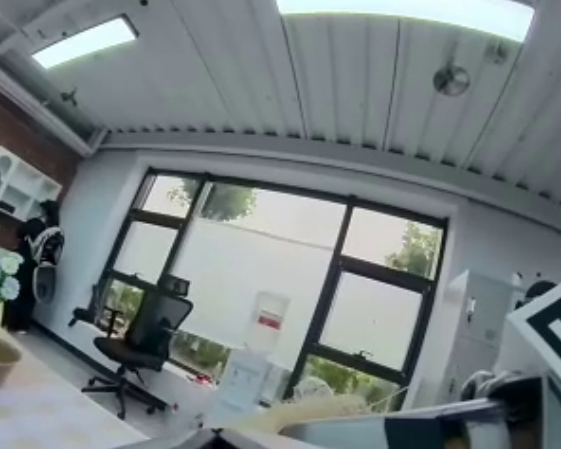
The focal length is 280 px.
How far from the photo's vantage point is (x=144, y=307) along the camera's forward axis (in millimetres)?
2311

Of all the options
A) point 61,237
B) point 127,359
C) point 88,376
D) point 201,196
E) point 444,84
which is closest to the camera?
point 444,84

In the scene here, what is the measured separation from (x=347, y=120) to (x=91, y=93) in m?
2.819

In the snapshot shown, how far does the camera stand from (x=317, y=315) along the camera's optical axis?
2.566 metres

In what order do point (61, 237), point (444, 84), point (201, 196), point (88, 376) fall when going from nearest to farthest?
point (444, 84), point (88, 376), point (61, 237), point (201, 196)

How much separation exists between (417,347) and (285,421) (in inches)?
104.72

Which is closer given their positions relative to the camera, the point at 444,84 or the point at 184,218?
the point at 444,84

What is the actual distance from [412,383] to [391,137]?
6.896ft

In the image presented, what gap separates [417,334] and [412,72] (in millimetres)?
2038

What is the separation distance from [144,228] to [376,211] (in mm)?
2684

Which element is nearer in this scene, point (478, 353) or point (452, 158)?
point (478, 353)

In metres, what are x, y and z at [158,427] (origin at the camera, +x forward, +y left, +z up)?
(1.698, 0.906, -1.556)

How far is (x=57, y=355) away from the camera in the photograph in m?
2.175

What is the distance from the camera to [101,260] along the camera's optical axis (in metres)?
3.061

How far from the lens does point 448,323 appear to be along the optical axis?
74.00 inches

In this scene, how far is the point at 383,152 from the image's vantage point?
273.1 centimetres

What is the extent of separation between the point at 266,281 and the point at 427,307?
152.2 centimetres

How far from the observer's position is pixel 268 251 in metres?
2.948

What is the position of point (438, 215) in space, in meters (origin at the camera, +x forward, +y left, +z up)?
(2.730, -1.520, 0.136)

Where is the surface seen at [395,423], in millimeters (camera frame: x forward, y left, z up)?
(100, -52, -79)

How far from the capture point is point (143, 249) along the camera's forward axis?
3235 millimetres

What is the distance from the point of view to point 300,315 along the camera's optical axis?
8.536 feet

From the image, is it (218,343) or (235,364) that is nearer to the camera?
(235,364)
